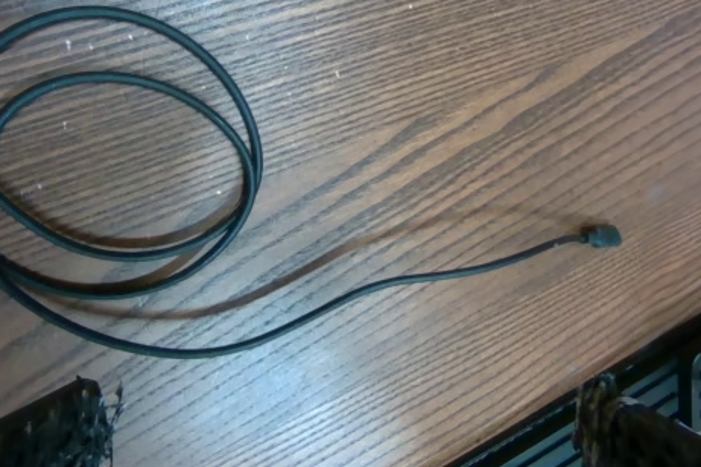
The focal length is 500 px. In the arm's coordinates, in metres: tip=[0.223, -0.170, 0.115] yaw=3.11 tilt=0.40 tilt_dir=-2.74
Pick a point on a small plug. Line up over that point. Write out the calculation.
Small plug: at (602, 235)
Where the gripper would land: (241, 233)
Gap right in the image ≈ 0.201 m
Gap up in the image ≈ -0.020 m
Image right, in the arm's axes = (cos(yaw), sin(yaw)) = (cos(3.11), sin(3.11)) = (-1.000, 0.032)
Image up, in the arm's axes = (-sin(yaw), cos(yaw)) = (-0.032, -1.000)
Move = gap right × image right + gap up × image up = 0.201 × (-1.000, 0.032) + (-0.020) × (-0.032, -1.000) = (-0.200, 0.026) m
New position = tip + move = (0.223, -0.170) + (-0.200, 0.026) = (0.023, -0.144) m
Distance to move = √((-0.200)² + 0.026²) = 0.202 m
Already lined up (within 0.02 m)? 0.202 ≥ 0.02, so no
